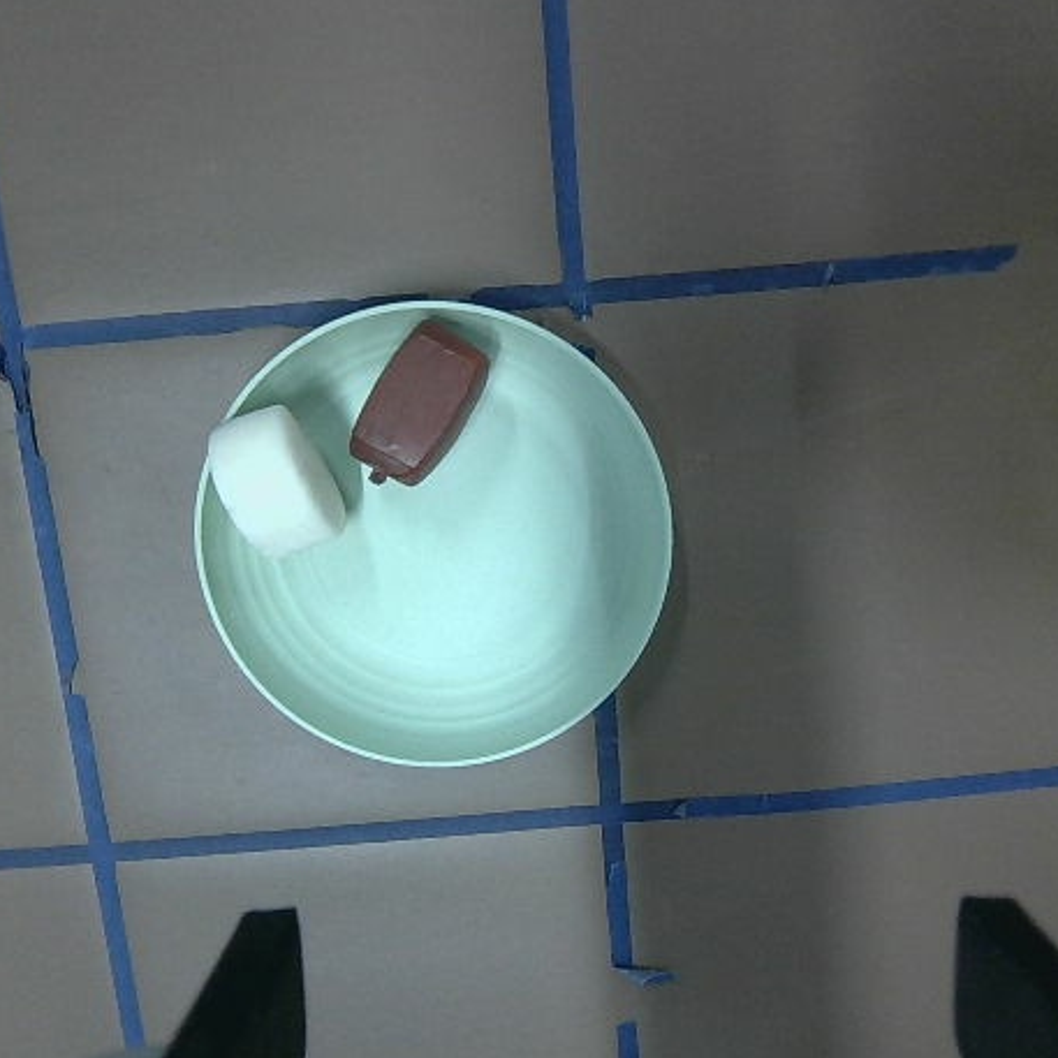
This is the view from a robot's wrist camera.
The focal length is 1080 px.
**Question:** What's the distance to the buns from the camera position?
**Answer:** It's roughly 41.6 cm from the lens.

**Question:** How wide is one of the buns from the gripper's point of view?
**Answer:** Roughly 4.2 cm.

